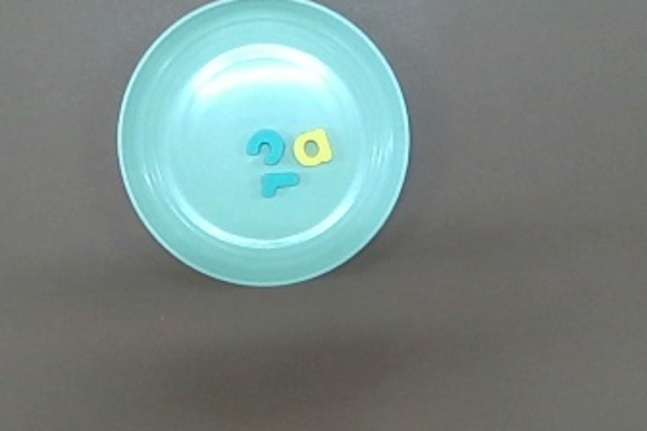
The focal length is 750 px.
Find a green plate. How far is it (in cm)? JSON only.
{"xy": [264, 139], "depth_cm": 52.2}
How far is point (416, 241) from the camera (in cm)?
54.1
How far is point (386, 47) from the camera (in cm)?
51.8
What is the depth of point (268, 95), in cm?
52.0
